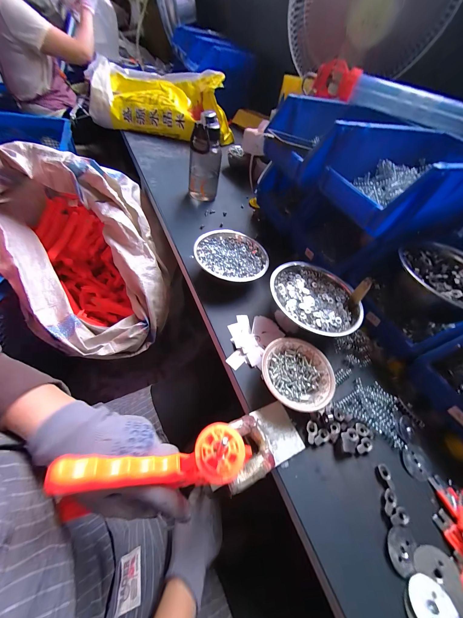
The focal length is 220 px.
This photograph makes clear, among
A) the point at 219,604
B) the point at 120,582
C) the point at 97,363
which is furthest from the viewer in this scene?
the point at 97,363

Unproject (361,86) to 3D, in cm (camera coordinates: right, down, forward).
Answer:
(35.3, -60.6, 60.9)

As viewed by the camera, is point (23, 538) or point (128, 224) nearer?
point (23, 538)

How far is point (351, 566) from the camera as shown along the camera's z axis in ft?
0.881

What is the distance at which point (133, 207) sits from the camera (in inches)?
24.10

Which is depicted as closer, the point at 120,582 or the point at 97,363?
the point at 120,582

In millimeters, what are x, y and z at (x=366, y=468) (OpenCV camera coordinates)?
(202, 240, 335)

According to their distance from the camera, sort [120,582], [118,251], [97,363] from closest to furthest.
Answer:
[120,582], [118,251], [97,363]

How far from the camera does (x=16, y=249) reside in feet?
1.726

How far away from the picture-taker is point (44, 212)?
2.395ft

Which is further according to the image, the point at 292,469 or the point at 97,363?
the point at 97,363

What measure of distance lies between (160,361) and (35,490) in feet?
2.351

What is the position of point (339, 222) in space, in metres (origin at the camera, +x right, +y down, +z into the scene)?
(0.277, -0.222, 0.572)

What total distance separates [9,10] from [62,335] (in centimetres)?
134.6

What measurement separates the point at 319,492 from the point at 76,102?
73.62 inches

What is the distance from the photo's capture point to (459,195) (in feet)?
1.462

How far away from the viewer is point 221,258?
508mm

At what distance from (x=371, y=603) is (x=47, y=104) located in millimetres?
1981

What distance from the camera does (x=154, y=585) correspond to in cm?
30.2

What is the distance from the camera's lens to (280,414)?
36.0 centimetres

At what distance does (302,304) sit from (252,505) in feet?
2.035

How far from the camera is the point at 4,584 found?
0.148 metres

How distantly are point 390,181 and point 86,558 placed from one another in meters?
0.841
